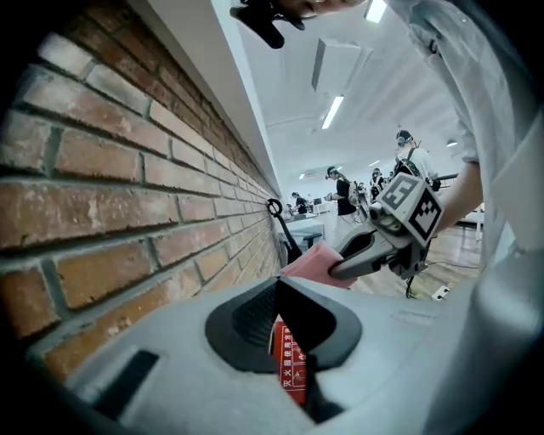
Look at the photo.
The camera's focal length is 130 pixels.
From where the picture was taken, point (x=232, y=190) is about 47.0 centimeters away.
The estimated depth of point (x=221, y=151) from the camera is 42.2 centimeters.
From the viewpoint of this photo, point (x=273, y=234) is 119.5 centimeters away.
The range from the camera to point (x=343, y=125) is 290.5 centimeters.
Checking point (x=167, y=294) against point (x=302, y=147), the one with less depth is point (x=167, y=294).
